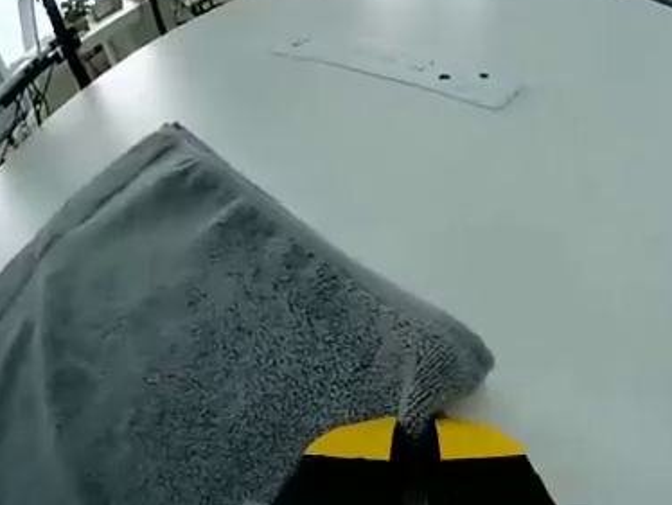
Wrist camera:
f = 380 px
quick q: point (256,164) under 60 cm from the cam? Yes.
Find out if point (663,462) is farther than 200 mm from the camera No.
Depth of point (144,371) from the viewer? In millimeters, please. 175 mm.
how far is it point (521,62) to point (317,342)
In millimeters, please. 298 mm.
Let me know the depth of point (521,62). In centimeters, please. 28.3 cm.
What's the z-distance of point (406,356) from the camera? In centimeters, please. 14.1 cm.
